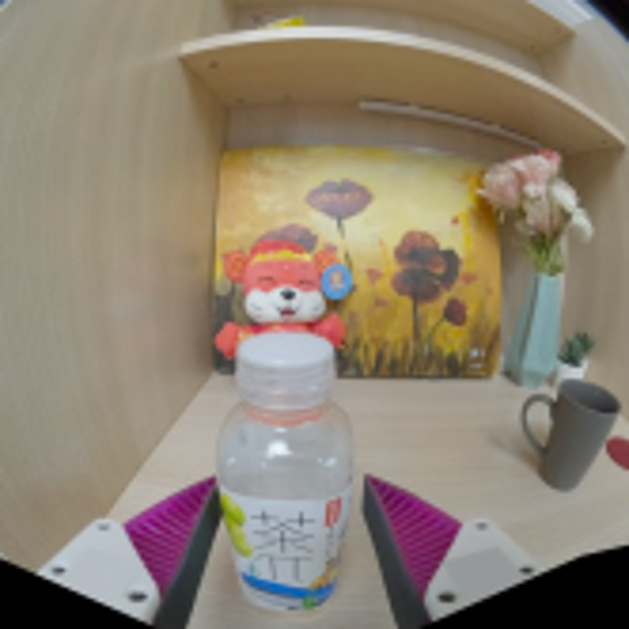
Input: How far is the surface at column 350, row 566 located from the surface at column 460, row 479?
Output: 15.9 cm.
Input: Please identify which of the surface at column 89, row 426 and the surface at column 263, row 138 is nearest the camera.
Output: The surface at column 89, row 426.
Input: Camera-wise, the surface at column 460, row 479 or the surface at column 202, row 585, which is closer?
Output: The surface at column 202, row 585.
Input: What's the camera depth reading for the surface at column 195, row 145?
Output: 42.4 cm.
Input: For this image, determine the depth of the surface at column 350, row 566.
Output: 19.2 cm.
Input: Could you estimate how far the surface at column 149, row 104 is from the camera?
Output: 27.8 cm.
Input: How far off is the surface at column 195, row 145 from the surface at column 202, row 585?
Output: 52.5 cm.
